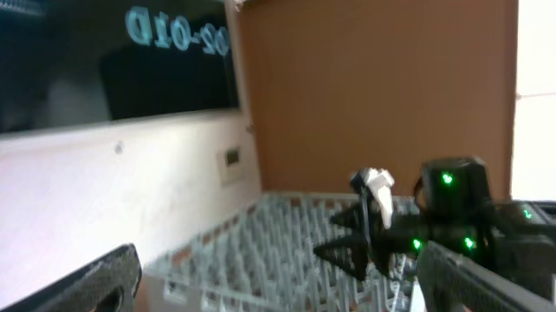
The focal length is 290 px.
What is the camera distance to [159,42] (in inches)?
32.61

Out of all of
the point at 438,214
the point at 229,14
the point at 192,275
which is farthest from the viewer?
the point at 229,14

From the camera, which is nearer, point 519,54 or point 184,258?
point 184,258

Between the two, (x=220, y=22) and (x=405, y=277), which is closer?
(x=405, y=277)

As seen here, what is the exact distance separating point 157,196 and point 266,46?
676 millimetres

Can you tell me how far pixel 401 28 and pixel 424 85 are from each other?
0.613 ft

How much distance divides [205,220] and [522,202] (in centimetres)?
83.1

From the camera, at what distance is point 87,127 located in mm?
651

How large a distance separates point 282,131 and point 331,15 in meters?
0.45

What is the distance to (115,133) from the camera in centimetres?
70.4

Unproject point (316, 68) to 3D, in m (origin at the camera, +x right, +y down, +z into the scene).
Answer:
(0.136, -0.311, 1.016)

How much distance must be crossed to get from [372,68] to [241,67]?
0.52 metres

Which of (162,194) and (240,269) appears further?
(162,194)

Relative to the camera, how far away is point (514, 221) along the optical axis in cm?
31.5

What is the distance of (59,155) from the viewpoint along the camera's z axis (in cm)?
59.9

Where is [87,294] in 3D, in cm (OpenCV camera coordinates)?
(-4.8, 3.5, 7.1)

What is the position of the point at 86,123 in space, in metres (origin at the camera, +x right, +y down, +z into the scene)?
(-0.433, -0.073, 0.649)

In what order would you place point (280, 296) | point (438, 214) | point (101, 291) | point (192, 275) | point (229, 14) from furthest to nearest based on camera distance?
point (229, 14) > point (192, 275) > point (280, 296) > point (438, 214) > point (101, 291)

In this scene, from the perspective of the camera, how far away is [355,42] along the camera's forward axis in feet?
3.08

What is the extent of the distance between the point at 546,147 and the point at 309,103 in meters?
0.72

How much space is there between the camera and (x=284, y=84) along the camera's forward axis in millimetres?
1087

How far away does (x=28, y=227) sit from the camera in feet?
1.80

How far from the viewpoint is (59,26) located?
24.04 inches
